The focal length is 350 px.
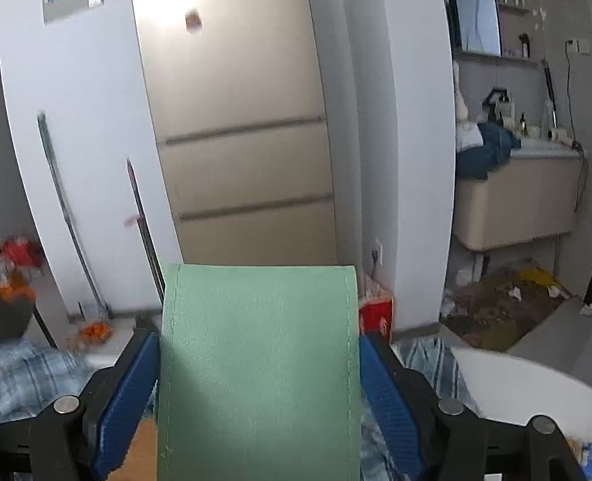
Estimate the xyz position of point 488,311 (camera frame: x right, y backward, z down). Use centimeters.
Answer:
(99.0, -158.0, 35.4)

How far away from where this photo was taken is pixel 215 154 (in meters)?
1.01

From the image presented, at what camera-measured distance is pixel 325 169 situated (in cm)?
106.8

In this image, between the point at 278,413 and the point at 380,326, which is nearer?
the point at 278,413

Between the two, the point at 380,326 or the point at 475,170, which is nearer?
the point at 475,170

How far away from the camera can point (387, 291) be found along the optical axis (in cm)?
146.3

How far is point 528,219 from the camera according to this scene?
4.288 feet

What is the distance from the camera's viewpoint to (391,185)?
4.199ft

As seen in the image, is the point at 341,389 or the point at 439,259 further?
the point at 439,259

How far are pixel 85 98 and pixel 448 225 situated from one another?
1.65 m

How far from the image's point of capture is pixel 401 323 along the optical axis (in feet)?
4.80

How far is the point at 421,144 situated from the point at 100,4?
4.859ft

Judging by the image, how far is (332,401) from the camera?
0.346 ft

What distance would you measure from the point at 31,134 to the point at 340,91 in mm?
1505

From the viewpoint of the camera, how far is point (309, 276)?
0.408 ft

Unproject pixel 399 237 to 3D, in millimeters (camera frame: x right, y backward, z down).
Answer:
(390, -1286, -10)

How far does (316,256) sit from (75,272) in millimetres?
1329

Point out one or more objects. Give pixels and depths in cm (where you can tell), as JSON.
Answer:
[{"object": "pale green soft pouch", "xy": [259, 394], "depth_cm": 10.4}, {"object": "white tabletop", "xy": [543, 394]}]
